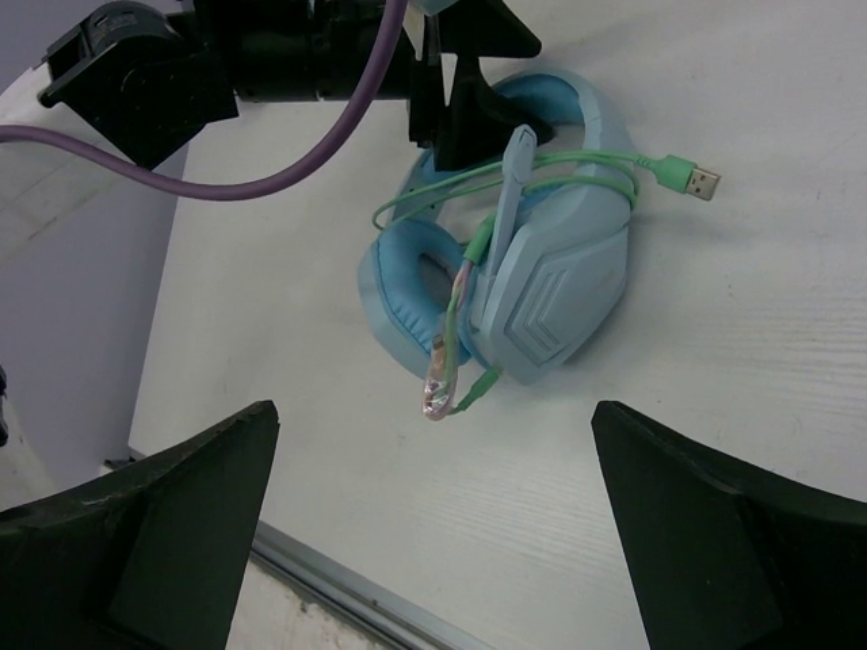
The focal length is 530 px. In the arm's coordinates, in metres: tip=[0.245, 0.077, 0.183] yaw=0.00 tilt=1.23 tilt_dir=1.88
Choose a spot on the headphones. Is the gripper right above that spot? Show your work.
Headphones: pixel (539, 280)
Where the gripper would land: (670, 442)
Error right in the image ≈ -0.028 m
Error up in the image ≈ 0.078 m
Image right, in the arm's axes = (cos(yaw), sin(yaw)) = (cos(0.00), sin(0.00)) = (1.000, 0.000)
Image up, in the arm's axes = (-sin(yaw), cos(yaw)) = (0.000, 1.000)
Move = error right * image right + error up * image up = -0.028 * (1.000, 0.000) + 0.078 * (0.000, 1.000) = (-0.028, 0.078) m
Target = tip + move = (0.245, 0.077) + (-0.028, 0.078) = (0.217, 0.155) m
Distance to move = sqrt((-0.028)^2 + 0.078^2) = 0.083 m
Lined up (within 0.02 m)? 0.083 >= 0.02, so no
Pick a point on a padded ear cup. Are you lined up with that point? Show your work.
Padded ear cup: pixel (411, 240)
Where the gripper would land: (670, 442)
Error right in the image ≈ -0.118 m
Error up in the image ≈ 0.129 m
Image right, in the arm's axes = (cos(yaw), sin(yaw)) = (cos(0.00), sin(0.00)) = (1.000, 0.000)
Image up, in the arm's axes = (-sin(yaw), cos(yaw)) = (0.000, 1.000)
Move = error right * image right + error up * image up = -0.118 * (1.000, 0.000) + 0.129 * (0.000, 1.000) = (-0.118, 0.129) m
Target = tip + move = (0.245, 0.077) + (-0.118, 0.129) = (0.127, 0.206) m
Distance to move = sqrt((-0.118)^2 + 0.129^2) = 0.175 m
Lined up (within 0.02 m)? 0.175 >= 0.02, so no
